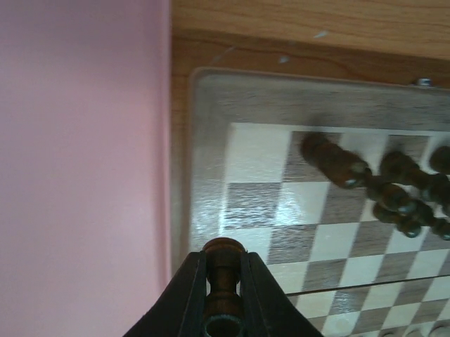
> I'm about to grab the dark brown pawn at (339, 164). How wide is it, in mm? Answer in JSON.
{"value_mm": 14}
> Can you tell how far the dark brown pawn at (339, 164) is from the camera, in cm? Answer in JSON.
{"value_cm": 12.0}
